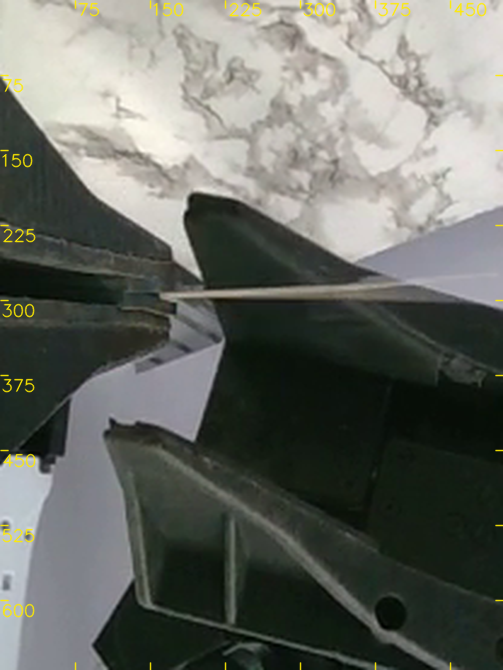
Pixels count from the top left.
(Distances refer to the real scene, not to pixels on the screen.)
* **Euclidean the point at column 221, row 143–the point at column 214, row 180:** 0.04 m
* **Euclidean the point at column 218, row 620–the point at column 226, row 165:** 0.38 m
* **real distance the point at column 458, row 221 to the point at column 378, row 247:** 0.07 m
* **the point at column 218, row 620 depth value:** 0.24 m
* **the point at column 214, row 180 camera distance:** 0.59 m
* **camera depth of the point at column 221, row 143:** 0.55 m
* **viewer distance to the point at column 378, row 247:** 0.74 m
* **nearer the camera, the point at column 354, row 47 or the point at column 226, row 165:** the point at column 354, row 47
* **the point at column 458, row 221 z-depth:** 0.75 m
